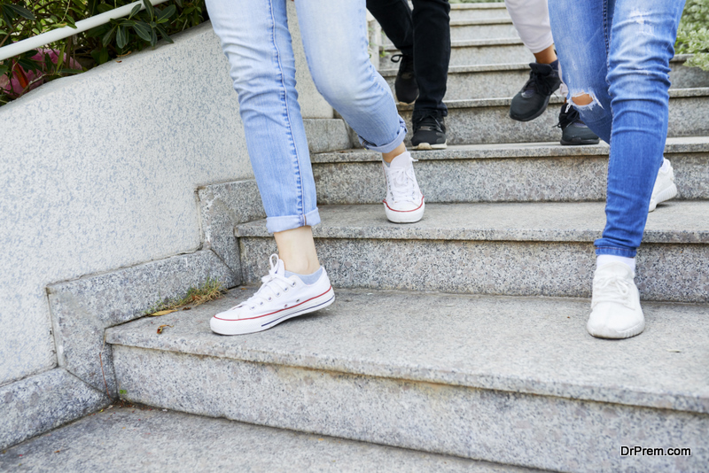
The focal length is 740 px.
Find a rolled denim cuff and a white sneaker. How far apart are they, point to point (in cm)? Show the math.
Rolled denim cuff: pixel (292, 221), depth: about 148.7 cm
White sneaker: pixel (275, 302), depth: about 149.6 cm
Difference across the image: about 16.7 cm
Depth difference = 149.6 - 148.7 = 0.9 cm
Total distance = sqrt(difference across the image^2 + depth difference^2) = sqrt(16.7^2 + 0.9^2) = 16.7 cm
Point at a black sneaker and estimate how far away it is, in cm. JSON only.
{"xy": [535, 92], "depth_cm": 210.6}
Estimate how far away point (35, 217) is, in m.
1.450
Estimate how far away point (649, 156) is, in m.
1.314
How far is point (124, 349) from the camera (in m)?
1.561
